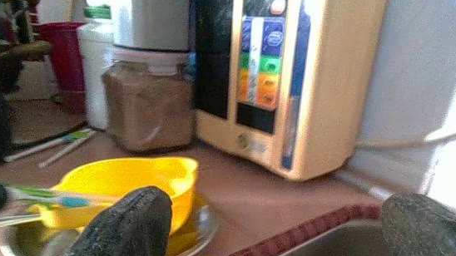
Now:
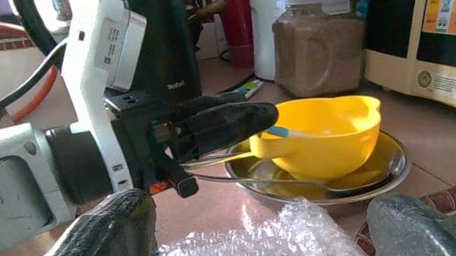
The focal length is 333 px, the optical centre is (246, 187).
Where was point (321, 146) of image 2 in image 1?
hidden
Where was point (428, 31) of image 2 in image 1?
[241, 101]
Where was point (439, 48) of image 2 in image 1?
[251, 116]
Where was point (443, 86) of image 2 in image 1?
[256, 149]
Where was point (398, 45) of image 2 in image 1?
[220, 109]
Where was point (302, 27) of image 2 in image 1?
[130, 82]
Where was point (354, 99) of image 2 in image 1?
[172, 160]
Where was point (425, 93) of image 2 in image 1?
[243, 154]
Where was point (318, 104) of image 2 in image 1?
[135, 163]
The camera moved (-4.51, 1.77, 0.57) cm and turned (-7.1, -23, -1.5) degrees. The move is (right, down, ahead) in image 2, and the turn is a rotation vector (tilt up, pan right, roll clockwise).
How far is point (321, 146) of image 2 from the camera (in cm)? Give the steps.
Match in image 1: hidden, so can't triangulate
Estimated depth ≈ 25.8 cm
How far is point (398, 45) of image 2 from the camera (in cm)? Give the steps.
Match in image 1: (220, 109)
Lens distortion: small
Without the rotation = (220, 109) rotated by (7.1, 23, 1.5) degrees = (362, 59)
Shift in x = 362 − 398 = -36 px
Pixels from centre = 362 − 246 = 116 px
Depth = (focal length × move right − pixels from centre × move ahead) / shift = (333 × (-4.51) − 116 × 0.57) / (-36) = (-1501.83 − 66.12) / (-36) = -1567.95 / (-36) = 43.6 cm
